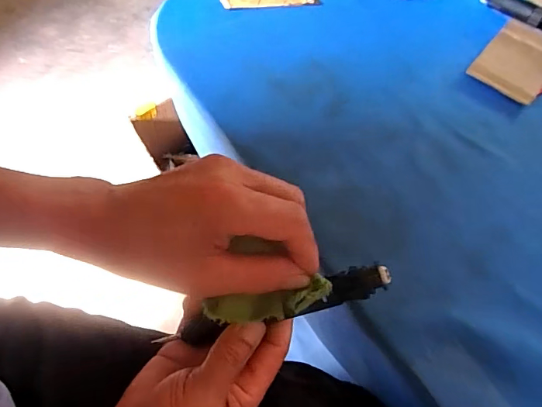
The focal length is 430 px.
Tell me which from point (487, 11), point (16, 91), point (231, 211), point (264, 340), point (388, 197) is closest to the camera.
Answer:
point (231, 211)

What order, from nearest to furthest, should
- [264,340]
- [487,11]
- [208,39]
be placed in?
[264,340] < [208,39] < [487,11]

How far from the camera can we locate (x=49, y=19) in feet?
4.449

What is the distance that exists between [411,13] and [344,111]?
0.552ft

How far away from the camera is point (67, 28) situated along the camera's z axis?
1346 millimetres

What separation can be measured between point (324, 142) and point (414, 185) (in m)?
0.088

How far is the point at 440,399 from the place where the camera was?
295 millimetres

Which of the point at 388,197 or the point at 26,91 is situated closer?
the point at 388,197

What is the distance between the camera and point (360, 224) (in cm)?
36.6

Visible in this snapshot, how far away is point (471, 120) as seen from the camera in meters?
0.426

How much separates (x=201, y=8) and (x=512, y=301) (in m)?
0.409

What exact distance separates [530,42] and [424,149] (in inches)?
7.59

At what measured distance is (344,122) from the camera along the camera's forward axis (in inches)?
16.52

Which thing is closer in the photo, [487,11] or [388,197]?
[388,197]

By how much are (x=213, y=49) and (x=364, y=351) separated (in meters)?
0.322

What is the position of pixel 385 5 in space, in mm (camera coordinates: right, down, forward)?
(127, -220, 511)

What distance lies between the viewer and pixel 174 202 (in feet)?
0.749

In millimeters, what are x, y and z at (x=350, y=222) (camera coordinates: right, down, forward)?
(65, 17, 366)

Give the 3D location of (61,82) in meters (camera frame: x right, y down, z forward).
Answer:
(-0.610, -0.350, 1.258)

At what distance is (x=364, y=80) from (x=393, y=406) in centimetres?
30.5

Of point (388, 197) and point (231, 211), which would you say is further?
point (388, 197)

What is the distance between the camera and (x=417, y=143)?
410 millimetres

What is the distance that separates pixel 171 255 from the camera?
24.0 cm
